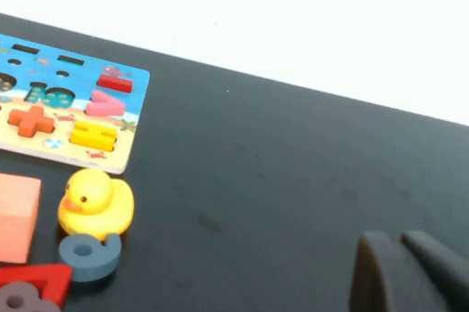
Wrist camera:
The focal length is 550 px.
How wide must the gripper open to fit around the yellow duck at (x=95, y=204)? Reply in plain English.
Roughly 0.044 m.
Report the depth value at the yellow duck at (x=95, y=204). Reply in plain English.
It's about 0.311 m away.
